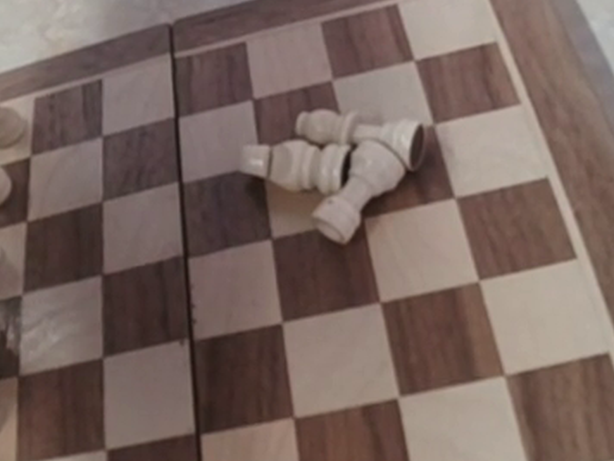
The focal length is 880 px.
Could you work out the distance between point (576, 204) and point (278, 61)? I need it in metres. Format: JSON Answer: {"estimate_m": 0.122}
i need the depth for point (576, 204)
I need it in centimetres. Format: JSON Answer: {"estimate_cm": 26.6}
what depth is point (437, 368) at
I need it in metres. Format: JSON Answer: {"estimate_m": 0.246}
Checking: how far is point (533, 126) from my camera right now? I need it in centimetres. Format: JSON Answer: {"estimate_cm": 28.4}
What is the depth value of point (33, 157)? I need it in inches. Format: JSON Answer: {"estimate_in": 12.7}
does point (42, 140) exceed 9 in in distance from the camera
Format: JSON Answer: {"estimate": true}
